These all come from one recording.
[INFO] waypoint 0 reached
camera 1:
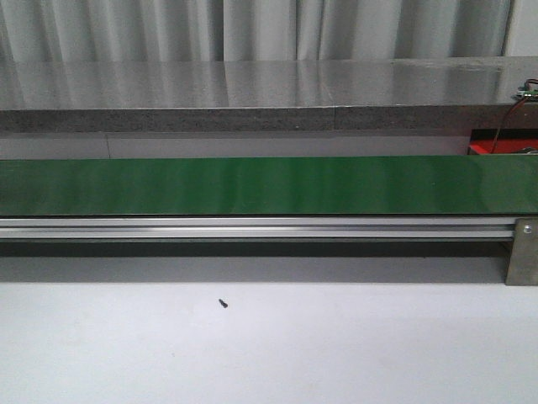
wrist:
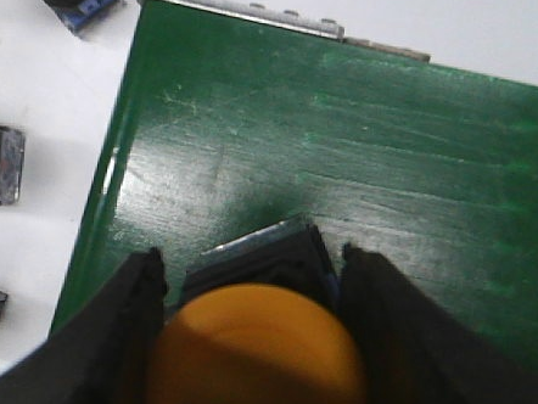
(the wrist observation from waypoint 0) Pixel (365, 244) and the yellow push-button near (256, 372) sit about twelve centimetres from each other.
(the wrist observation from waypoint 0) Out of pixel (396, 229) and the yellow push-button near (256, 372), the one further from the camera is pixel (396, 229).
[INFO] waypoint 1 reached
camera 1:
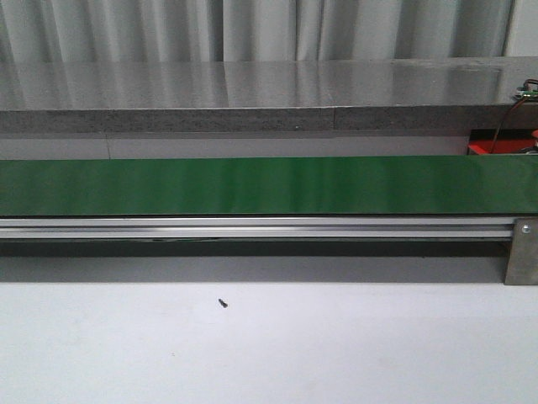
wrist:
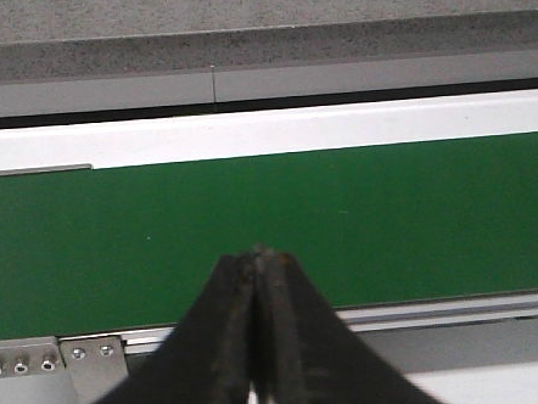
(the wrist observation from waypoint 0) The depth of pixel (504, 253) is twenty-one centimetres.
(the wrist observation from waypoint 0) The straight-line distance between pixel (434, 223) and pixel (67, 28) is twenty centimetres.
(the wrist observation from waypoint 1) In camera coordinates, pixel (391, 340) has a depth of forty-two centimetres.
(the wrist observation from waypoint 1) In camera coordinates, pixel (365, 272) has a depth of thirty-seven centimetres.
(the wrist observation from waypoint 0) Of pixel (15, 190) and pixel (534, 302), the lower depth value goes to pixel (534, 302).
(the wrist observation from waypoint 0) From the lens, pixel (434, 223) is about twenty-two centimetres away.
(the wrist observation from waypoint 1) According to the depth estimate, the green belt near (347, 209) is forty-one centimetres from the camera.
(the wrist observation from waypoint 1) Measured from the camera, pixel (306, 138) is sixty-one centimetres away.
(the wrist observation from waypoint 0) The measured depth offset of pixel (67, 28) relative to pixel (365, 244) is seven centimetres.
